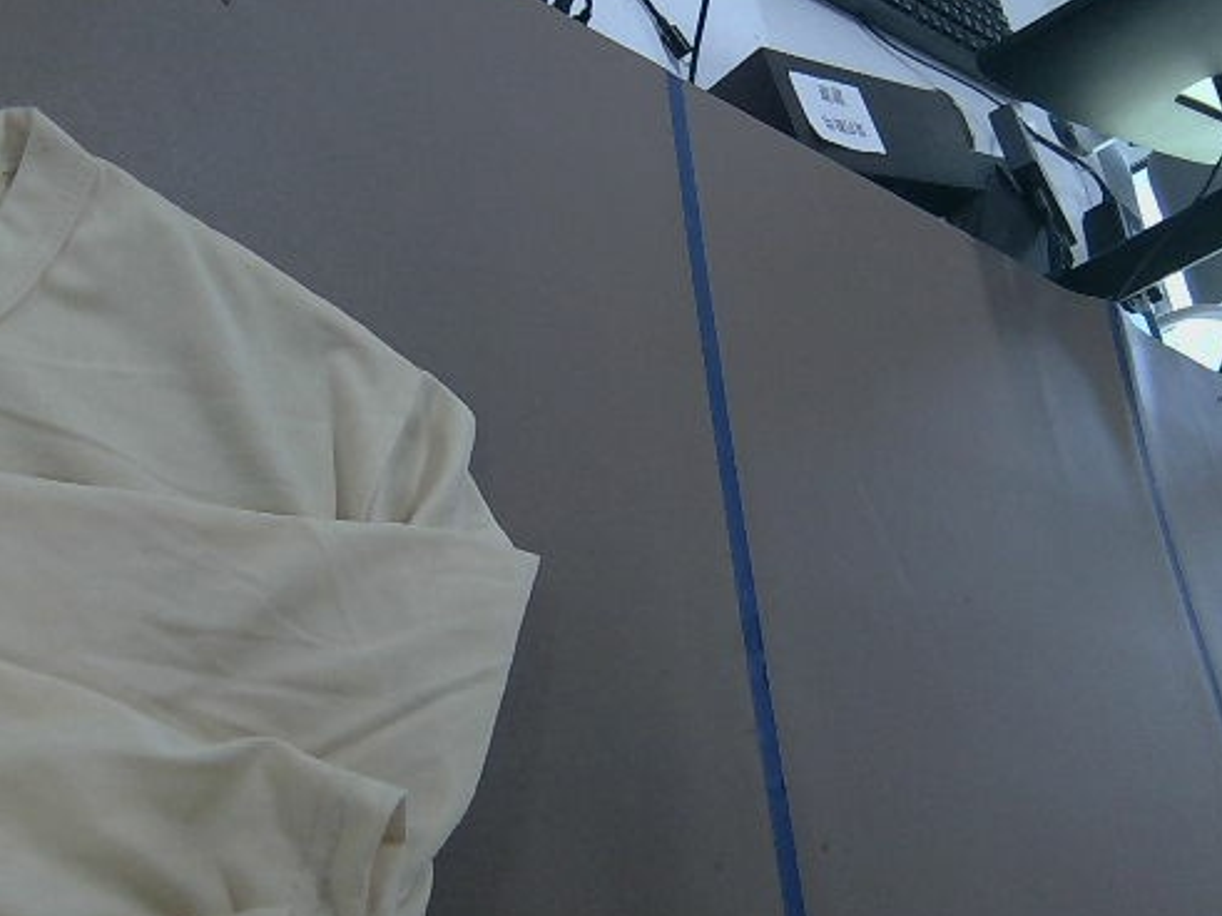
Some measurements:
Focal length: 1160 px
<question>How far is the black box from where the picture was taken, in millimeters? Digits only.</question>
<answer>786</answer>
